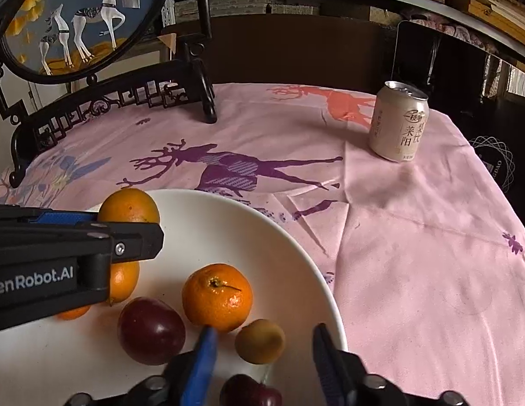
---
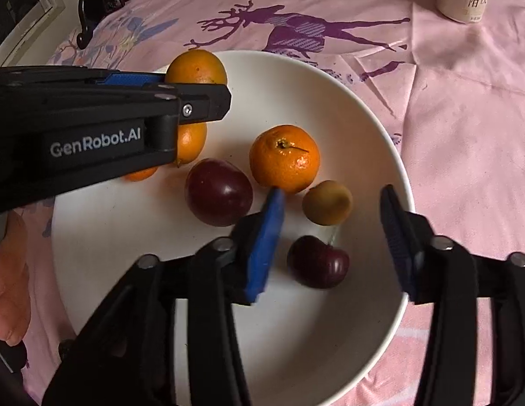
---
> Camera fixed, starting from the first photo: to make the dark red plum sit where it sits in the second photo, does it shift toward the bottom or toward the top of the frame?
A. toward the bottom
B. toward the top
B
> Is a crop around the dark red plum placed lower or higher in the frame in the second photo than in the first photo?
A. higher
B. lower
A
